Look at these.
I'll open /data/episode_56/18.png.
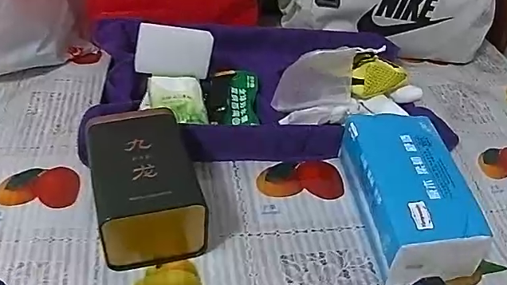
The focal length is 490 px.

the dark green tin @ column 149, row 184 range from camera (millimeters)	362
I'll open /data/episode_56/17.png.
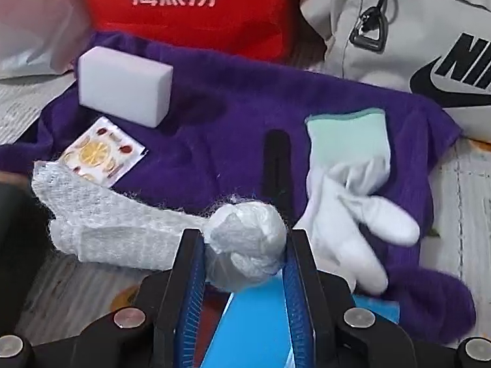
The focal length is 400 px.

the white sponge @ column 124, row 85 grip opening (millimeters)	59
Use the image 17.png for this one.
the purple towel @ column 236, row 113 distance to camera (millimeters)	378
